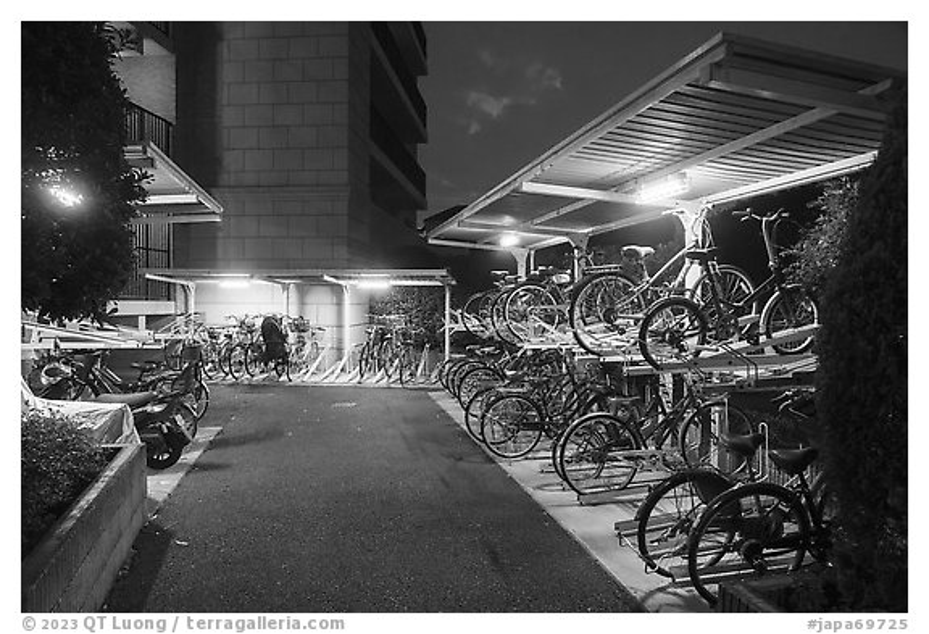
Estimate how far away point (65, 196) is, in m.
3.248
